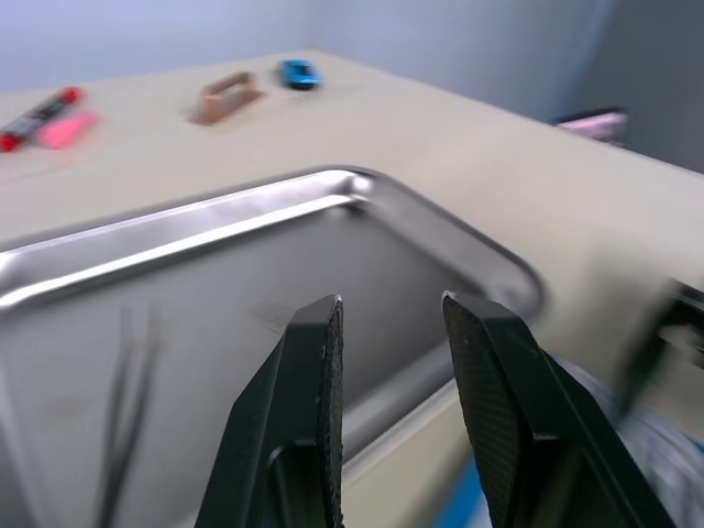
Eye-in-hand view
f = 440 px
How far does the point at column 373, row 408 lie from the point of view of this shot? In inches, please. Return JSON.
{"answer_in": 8.3}
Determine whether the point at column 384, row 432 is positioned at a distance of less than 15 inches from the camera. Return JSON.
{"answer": true}
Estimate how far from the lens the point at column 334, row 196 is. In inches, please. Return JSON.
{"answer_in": 14.7}
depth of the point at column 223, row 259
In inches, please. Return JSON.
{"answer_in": 11.6}
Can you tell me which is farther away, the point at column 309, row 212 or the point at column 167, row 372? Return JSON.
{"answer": "point at column 309, row 212"}
